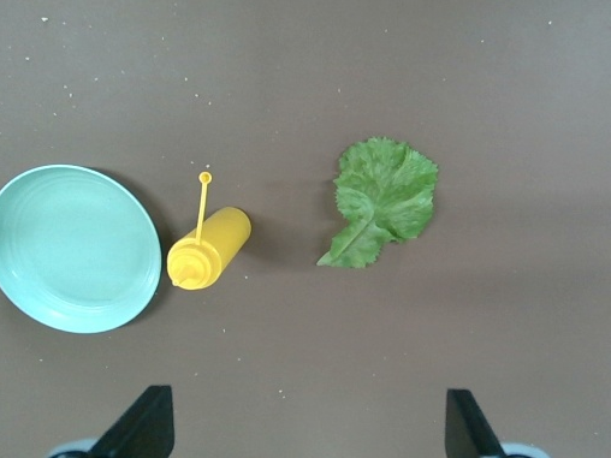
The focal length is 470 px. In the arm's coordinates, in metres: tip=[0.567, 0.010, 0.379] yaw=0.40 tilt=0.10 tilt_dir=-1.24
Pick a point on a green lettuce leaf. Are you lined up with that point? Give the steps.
Green lettuce leaf: at (385, 183)
Going straight down, the gripper lands at: (334, 211)
Error right in the picture ~ 0.057 m
Error up in the picture ~ 0.033 m
Picture right, in the arm's axes = (cos(yaw), sin(yaw)) = (cos(0.40), sin(0.40)) = (0.921, 0.389)
Picture up, in the arm's axes = (-sin(yaw), cos(yaw)) = (-0.389, 0.921)
Move = error right * picture right + error up * picture up = 0.057 * (0.921, 0.389) + 0.033 * (-0.389, 0.921) = (0.040, 0.053) m
Goal = tip + move = (0.567, 0.010) + (0.040, 0.053) = (0.607, 0.063) m
Length of the move = sqrt(0.040**2 + 0.053**2) = 0.066 m
Lined up (within 0.02 m)? 0.066 >= 0.02, so no
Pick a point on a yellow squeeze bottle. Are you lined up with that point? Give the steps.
Yellow squeeze bottle: at (199, 259)
Going straight down, the gripper lands at: (334, 211)
Error right in the picture ~ -0.112 m
Error up in the picture ~ -0.012 m
Picture right, in the arm's axes = (cos(yaw), sin(yaw)) = (cos(0.40), sin(0.40)) = (0.921, 0.389)
Picture up, in the arm's axes = (-sin(yaw), cos(yaw)) = (-0.389, 0.921)
Move = error right * picture right + error up * picture up = -0.112 * (0.921, 0.389) + (-0.012) * (-0.389, 0.921) = (-0.098, -0.055) m
Goal = tip + move = (0.567, 0.010) + (-0.098, -0.055) = (0.469, -0.045) m
Length of the move = sqrt((-0.098)**2 + (-0.055)**2) = 0.112 m
Lined up (within 0.02 m)? 0.112 >= 0.02, so no
